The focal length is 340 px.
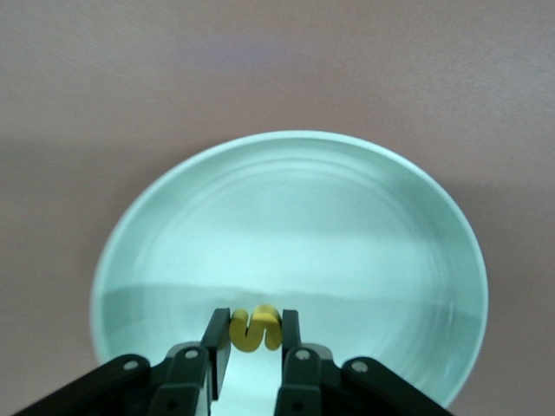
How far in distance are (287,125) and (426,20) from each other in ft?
0.27

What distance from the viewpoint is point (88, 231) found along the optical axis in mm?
178

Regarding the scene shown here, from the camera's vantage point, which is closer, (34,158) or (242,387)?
(34,158)

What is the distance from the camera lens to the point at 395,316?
190mm

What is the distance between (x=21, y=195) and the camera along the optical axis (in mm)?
172

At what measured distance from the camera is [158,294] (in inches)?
6.97

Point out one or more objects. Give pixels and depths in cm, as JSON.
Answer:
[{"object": "green plate", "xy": [296, 198], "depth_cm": 17.1}]

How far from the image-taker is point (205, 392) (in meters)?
0.11

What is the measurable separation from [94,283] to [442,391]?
0.20 metres

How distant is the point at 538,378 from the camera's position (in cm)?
21.1

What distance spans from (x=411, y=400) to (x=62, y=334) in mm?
192

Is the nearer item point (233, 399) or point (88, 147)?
point (88, 147)

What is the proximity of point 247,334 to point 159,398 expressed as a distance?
0.215 feet

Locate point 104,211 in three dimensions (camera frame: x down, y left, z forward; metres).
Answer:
(0.001, 0.092, 0.176)

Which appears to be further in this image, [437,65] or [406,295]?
[406,295]

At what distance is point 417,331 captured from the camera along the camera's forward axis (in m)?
0.19

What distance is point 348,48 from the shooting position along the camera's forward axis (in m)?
0.16

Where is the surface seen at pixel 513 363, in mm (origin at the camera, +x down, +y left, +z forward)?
(97, -147, 208)
